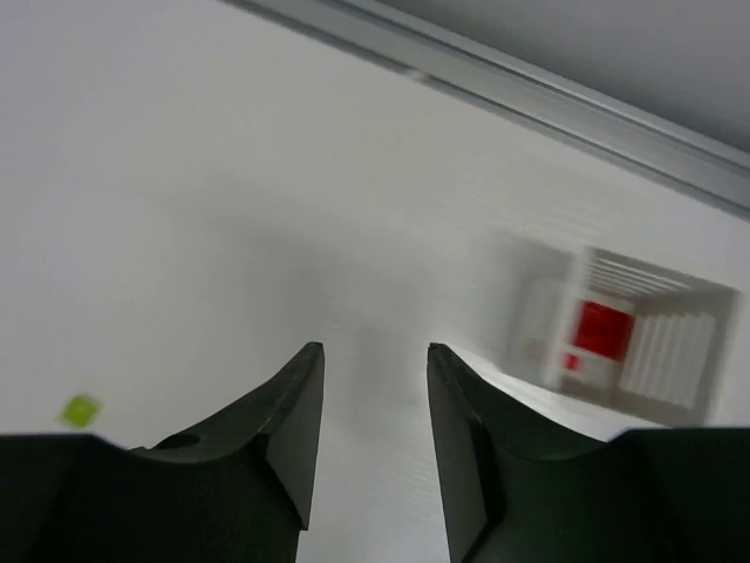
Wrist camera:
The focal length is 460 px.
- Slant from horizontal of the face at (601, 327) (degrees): 3
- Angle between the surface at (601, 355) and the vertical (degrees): 85
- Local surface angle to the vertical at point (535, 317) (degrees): 34
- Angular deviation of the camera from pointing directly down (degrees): 6
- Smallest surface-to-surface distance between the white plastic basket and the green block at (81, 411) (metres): 0.284
